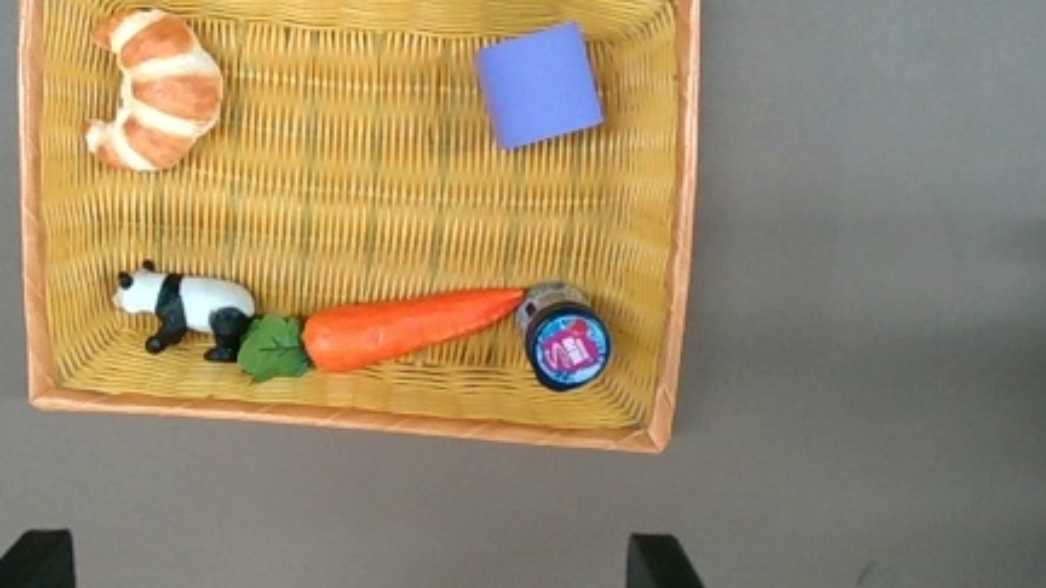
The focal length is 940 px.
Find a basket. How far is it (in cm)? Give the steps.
Location: (349, 177)
Opposite edges: (22, 169), (691, 215)
Size in the image = sqrt((691 - 22)^2 + (215 - 169)^2) = 671 px
Physical size: about 39.8 cm
Depth = focal length * physical size / size in the image = 940 * 39.8 / 671 = 55.8 cm
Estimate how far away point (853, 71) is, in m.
0.610
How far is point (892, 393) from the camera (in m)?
0.637
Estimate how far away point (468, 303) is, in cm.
60.4
